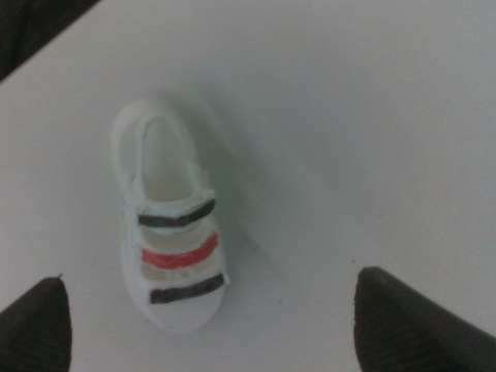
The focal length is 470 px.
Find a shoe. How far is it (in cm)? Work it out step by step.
Pixel: (169, 233)
Edges: (150, 99), (183, 332)
Apparent size = √((183 - 150)² + (332 - 99)²) = 235 px
True size ≈ 13.8 cm
Depth = focal length · true size / apparent size = 470 · 13.8 / 235 = 27.6 cm
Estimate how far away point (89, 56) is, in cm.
27.3
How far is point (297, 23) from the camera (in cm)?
30.2
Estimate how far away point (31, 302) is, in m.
0.099
